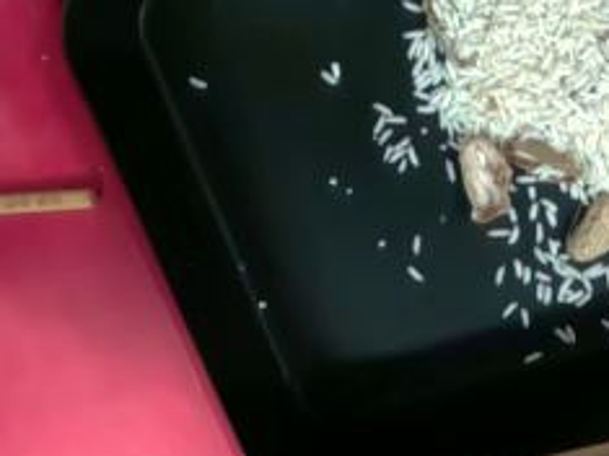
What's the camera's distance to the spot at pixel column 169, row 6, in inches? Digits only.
10.7
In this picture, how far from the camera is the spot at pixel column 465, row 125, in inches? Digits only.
10.5
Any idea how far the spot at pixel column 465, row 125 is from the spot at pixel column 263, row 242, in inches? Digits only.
3.1
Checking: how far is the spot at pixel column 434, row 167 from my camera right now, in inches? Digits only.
10.8
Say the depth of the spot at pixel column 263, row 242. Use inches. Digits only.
11.5
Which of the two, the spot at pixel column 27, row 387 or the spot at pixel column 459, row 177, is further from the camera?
spot at pixel column 27, row 387
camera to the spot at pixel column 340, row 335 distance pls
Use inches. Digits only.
11.7
